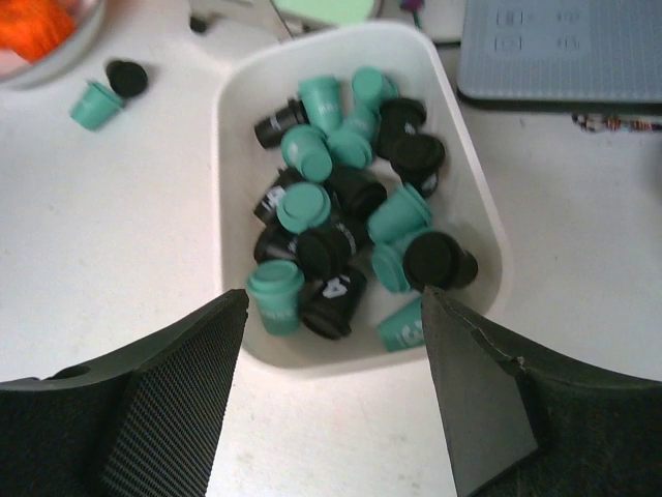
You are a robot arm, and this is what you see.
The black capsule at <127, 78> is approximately 3.5 cm in width.
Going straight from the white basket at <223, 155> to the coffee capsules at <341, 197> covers 8.6 cm.
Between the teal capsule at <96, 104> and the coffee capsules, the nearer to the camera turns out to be the coffee capsules.
